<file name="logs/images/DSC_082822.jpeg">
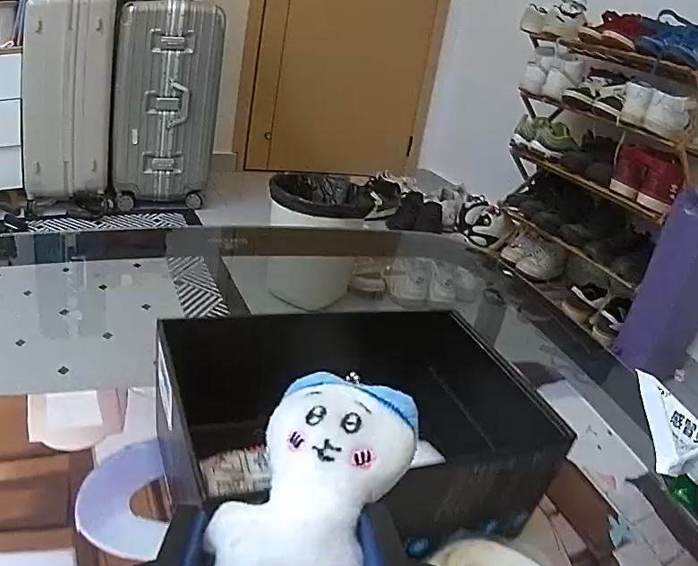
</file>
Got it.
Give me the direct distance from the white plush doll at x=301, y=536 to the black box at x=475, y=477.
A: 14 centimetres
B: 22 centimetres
A
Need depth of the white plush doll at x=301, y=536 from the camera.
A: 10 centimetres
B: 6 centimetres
A
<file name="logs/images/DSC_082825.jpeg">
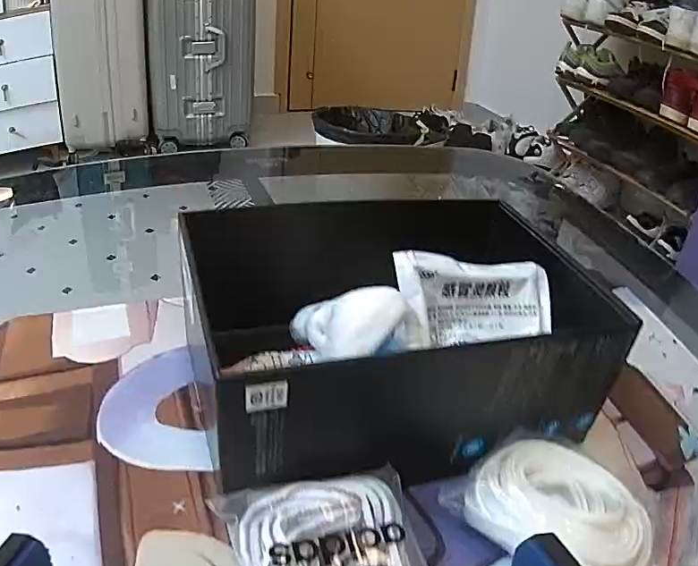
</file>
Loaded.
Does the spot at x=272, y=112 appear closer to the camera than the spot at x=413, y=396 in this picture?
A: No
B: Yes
A
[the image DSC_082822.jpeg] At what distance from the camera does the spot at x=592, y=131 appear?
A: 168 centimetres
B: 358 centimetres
A
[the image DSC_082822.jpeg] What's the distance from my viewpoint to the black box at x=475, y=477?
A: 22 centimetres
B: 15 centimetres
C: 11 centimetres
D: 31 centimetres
A
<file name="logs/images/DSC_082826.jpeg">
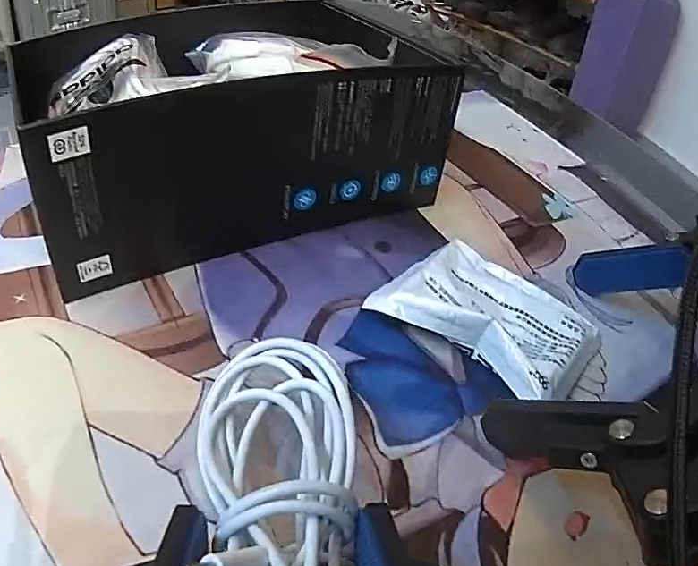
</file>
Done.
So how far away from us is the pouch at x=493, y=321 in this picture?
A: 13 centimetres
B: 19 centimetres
B
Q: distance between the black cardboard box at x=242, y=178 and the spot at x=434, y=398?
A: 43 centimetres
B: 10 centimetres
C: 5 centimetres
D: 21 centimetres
B
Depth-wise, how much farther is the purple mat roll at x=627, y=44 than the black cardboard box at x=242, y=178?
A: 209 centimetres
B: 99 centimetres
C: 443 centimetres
B
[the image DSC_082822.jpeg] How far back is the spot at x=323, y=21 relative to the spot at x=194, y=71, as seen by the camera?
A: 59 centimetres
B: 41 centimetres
A
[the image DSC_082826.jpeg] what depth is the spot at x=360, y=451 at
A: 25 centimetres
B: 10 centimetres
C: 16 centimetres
C
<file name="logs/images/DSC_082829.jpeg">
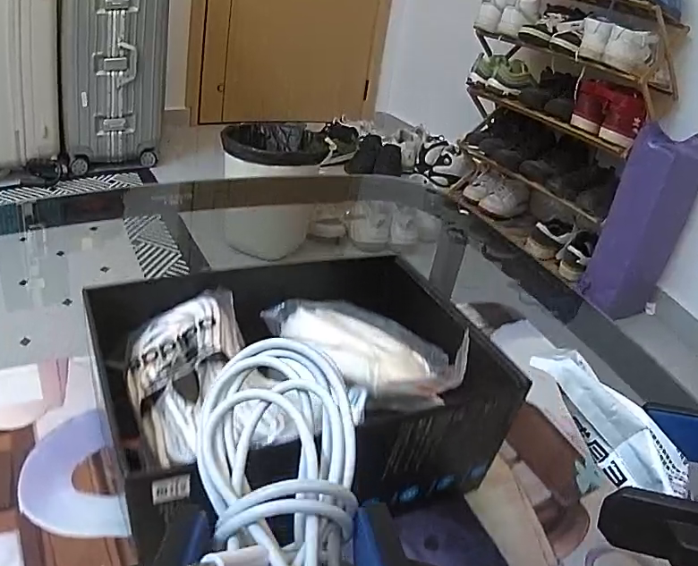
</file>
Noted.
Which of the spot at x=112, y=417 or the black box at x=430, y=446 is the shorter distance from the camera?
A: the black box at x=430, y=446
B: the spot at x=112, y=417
B
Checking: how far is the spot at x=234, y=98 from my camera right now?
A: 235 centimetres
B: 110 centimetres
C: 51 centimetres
A
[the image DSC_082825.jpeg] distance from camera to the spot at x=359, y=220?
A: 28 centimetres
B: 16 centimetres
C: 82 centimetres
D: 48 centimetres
A
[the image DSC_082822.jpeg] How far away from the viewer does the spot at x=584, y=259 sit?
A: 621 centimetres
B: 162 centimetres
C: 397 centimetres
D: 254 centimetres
B
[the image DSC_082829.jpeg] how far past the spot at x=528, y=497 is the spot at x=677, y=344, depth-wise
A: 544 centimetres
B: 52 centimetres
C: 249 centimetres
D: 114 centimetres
D
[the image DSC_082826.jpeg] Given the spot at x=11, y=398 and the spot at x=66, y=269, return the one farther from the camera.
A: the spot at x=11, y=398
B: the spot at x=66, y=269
B
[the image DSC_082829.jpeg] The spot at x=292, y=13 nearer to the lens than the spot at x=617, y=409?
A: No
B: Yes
A
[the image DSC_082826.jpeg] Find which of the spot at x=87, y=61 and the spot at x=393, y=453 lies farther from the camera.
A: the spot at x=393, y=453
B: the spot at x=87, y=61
B
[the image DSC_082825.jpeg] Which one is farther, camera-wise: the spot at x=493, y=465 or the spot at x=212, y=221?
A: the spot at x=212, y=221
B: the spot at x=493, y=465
A
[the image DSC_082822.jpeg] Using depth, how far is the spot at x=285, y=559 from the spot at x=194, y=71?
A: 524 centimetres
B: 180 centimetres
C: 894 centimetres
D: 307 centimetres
B
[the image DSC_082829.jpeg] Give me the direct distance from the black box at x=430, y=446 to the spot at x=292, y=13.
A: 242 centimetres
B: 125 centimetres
A
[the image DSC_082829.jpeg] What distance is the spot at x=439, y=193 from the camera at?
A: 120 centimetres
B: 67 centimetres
B
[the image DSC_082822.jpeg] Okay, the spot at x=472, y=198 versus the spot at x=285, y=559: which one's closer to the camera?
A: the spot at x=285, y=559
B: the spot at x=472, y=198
A
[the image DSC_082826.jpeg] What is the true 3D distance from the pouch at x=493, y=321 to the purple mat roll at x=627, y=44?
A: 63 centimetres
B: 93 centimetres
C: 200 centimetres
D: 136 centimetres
D
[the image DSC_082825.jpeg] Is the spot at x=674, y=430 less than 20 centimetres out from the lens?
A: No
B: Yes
A
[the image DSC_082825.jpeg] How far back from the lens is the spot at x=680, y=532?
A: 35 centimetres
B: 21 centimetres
B
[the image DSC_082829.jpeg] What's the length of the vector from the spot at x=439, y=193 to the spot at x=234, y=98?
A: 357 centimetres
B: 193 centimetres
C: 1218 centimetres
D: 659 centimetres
B
